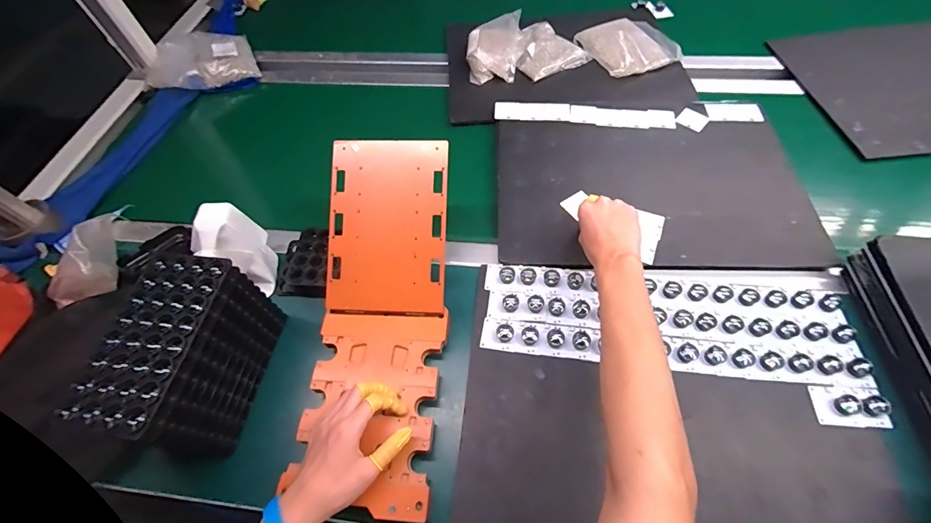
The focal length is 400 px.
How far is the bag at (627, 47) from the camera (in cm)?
85.6
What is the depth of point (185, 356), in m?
0.431
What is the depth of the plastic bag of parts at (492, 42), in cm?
85.8
